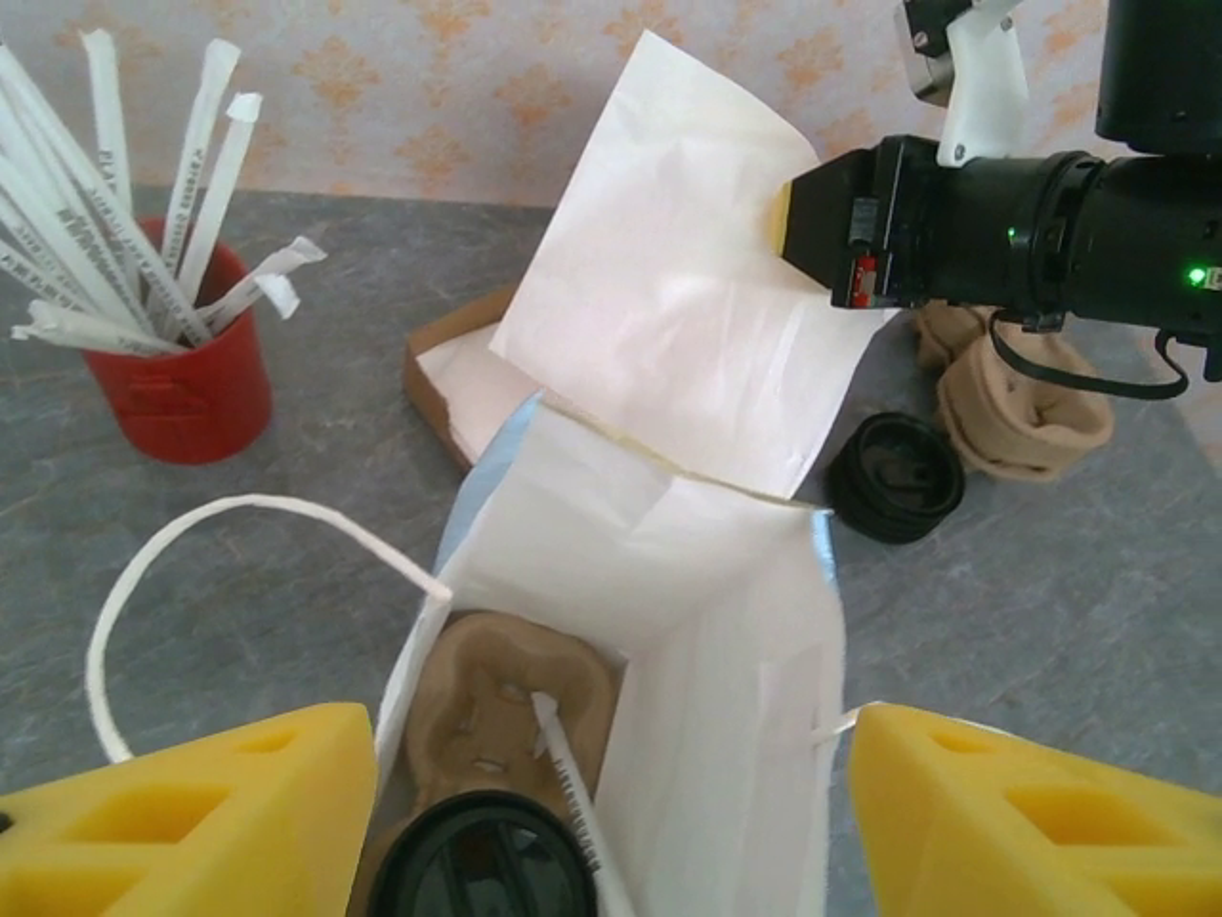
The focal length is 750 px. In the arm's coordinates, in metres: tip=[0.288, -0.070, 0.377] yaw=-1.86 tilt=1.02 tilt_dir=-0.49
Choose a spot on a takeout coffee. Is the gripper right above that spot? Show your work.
Takeout coffee: at (478, 866)
Where the gripper would land: (437, 848)
Gap right in the picture ~ 0.016 m
Gap up in the picture ~ -0.006 m
Picture right, in the arm's axes = (cos(yaw), sin(yaw)) = (cos(-1.86), sin(-1.86)) = (-0.285, -0.958)
Picture up, in the arm's axes = (-sin(yaw), cos(yaw)) = (0.958, -0.285)
Move = gap right * picture right + gap up * picture up = 0.016 * (-0.285, -0.958) + (-0.006) * (0.958, -0.285) = (-0.010, -0.014) m
Target = tip + move = (0.288, -0.070) + (-0.010, -0.014) = (0.278, -0.084) m
Distance to move = sqrt((-0.010)**2 + (-0.014)**2) = 0.017 m
Lined up (within 0.02 m)? 0.017 < 0.02, so yes
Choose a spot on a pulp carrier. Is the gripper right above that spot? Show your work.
Pulp carrier: at (501, 696)
Where the gripper would land: (437, 848)
Gap right in the picture ~ 0.041 m
Gap up in the picture ~ 0.089 m
Picture right, in the arm's axes = (cos(yaw), sin(yaw)) = (cos(-1.86), sin(-1.86)) = (-0.285, -0.958)
Picture up, in the arm's axes = (-sin(yaw), cos(yaw)) = (0.958, -0.285)
Move = gap right * picture right + gap up * picture up = 0.041 * (-0.285, -0.958) + 0.089 * (0.958, -0.285) = (0.074, -0.065) m
Target = tip + move = (0.288, -0.070) + (0.074, -0.065) = (0.362, -0.135) m
Distance to move = sqrt(0.074**2 + (-0.065)**2) = 0.098 m
Lined up (within 0.02 m)? 0.098 >= 0.02, so no
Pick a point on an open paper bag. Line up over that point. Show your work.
Open paper bag: at (707, 574)
Where the gripper would land: (437, 848)
Gap right in the picture ~ 0.093 m
Gap up in the picture ~ 0.099 m
Picture right, in the arm's axes = (cos(yaw), sin(yaw)) = (cos(-1.86), sin(-1.86)) = (-0.285, -0.958)
Picture up, in the arm's axes = (-sin(yaw), cos(yaw)) = (0.958, -0.285)
Move = gap right * picture right + gap up * picture up = 0.093 * (-0.285, -0.958) + 0.099 * (0.958, -0.285) = (0.068, -0.117) m
Target = tip + move = (0.288, -0.070) + (0.068, -0.117) = (0.356, -0.187) m
Distance to move = sqrt(0.068**2 + (-0.117)**2) = 0.135 m
Lined up already (within 0.02 m)? 0.135 >= 0.02, so no
